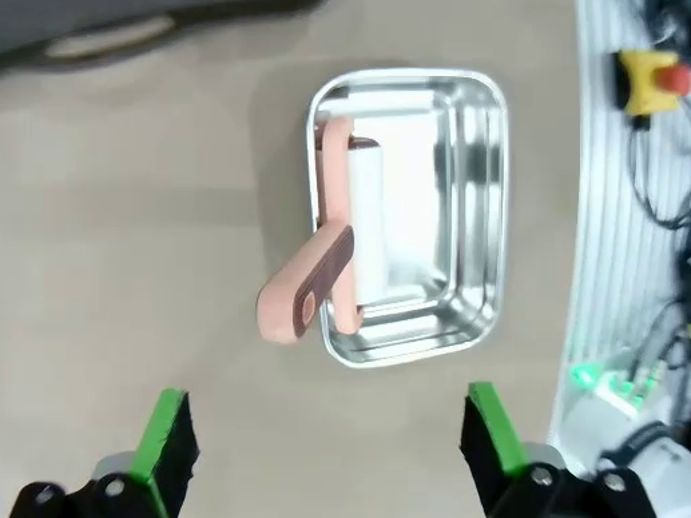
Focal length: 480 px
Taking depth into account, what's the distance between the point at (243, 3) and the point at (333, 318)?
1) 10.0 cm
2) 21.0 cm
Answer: 2) 21.0 cm
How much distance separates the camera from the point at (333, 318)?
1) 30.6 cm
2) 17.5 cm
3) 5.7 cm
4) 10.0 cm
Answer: 1) 30.6 cm
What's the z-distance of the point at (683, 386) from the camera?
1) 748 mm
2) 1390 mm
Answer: 1) 748 mm
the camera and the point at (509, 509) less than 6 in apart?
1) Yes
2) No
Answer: 1) Yes
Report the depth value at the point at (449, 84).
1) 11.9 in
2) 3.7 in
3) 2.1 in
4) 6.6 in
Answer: 1) 11.9 in
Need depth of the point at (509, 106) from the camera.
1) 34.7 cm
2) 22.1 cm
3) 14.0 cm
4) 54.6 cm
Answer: 1) 34.7 cm
